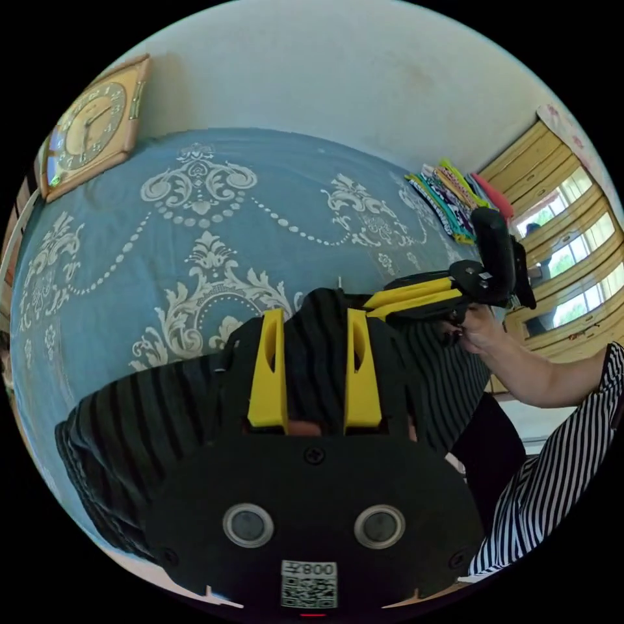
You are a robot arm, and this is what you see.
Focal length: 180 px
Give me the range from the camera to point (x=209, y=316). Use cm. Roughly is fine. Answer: It's about 18 centimeters away.
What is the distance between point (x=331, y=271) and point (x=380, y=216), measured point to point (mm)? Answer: Approximately 244 millimeters.
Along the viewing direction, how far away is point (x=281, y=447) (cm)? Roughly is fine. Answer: Roughly 5 centimeters.
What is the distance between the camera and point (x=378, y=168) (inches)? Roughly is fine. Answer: Somewhere near 20 inches.
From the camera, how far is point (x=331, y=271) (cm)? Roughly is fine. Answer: That's 27 centimeters.
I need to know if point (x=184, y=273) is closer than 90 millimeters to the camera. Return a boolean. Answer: False
